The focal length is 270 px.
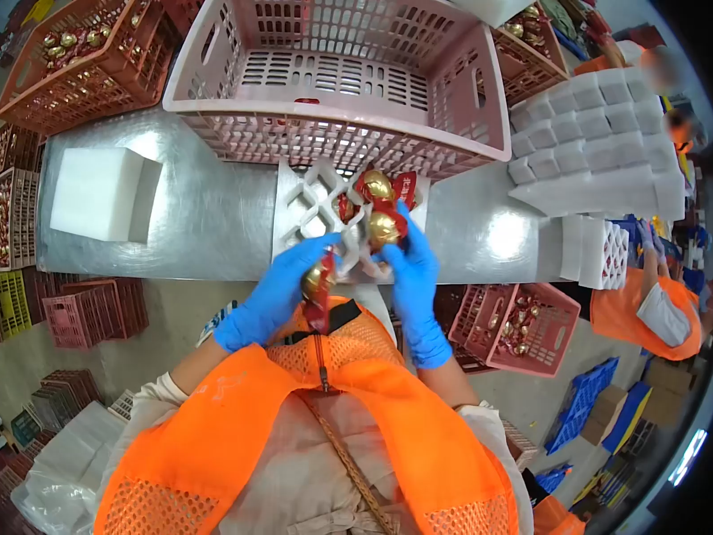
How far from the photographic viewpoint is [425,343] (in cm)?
34.3

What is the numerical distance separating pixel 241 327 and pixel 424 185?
0.388 meters

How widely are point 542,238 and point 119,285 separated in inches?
64.06

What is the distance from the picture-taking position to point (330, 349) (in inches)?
11.96

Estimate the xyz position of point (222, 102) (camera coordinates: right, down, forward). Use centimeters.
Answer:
(-14.4, -18.6, 23.8)

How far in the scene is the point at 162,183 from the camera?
44.6 centimetres

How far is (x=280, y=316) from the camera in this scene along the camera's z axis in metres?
0.321

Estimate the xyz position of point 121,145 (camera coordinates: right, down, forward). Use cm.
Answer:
(-52.3, -28.3, 40.1)

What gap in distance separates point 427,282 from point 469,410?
19.7cm

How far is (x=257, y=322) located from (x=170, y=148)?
0.435 m

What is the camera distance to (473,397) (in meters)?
0.356

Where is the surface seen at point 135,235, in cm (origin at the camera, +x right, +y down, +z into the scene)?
(-45.9, -6.7, 43.3)

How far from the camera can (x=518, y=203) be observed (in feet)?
2.020

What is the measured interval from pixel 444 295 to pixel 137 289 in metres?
1.449

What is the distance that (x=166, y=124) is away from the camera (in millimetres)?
423

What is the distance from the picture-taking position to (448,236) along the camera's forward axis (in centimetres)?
57.7

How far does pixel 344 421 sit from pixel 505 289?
0.722m

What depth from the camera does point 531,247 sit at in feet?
2.095
